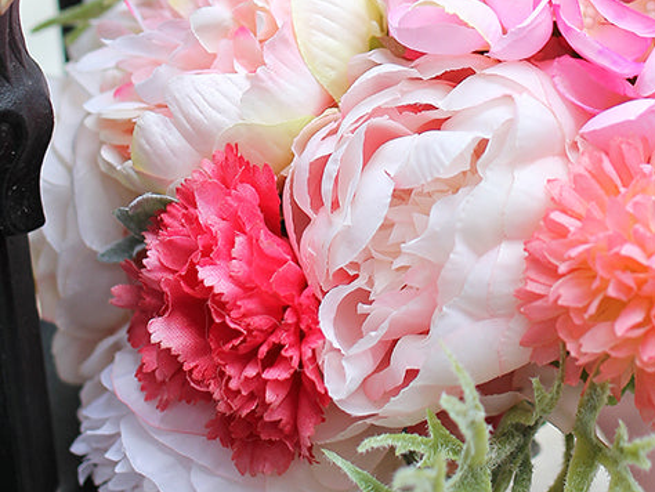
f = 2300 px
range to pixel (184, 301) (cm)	51.6
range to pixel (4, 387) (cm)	56.9
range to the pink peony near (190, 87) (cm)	52.4
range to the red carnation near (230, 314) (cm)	50.4
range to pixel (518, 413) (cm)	51.4
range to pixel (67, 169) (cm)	56.0
